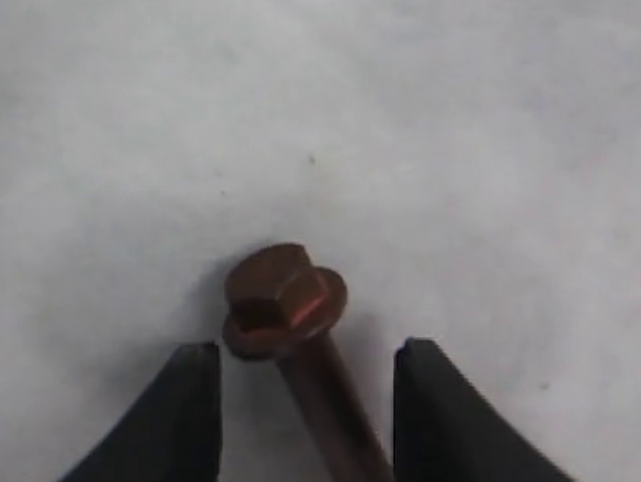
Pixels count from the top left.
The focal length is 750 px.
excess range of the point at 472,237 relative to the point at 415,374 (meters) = 0.023
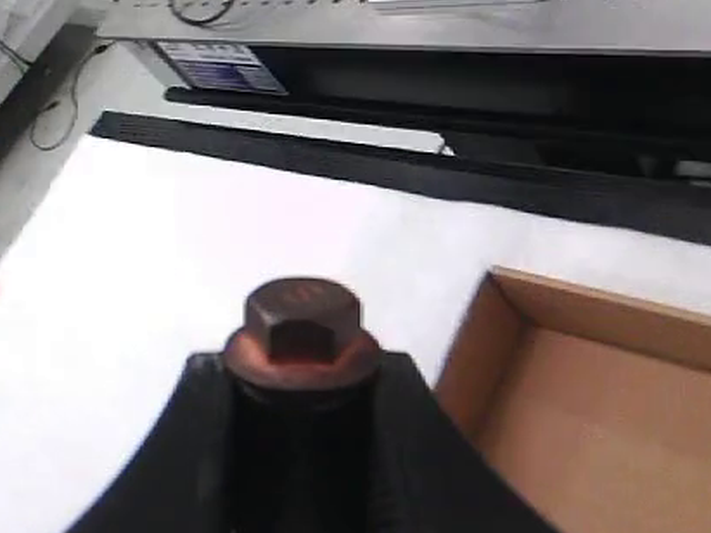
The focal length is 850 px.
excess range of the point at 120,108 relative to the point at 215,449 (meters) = 2.031
